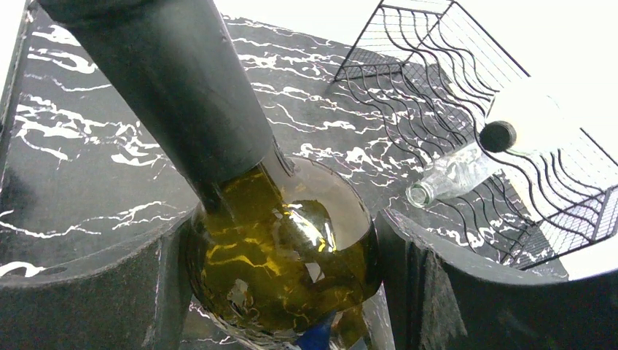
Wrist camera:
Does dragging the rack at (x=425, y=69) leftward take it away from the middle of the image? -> No.
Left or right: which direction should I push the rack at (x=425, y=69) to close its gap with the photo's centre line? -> Left.
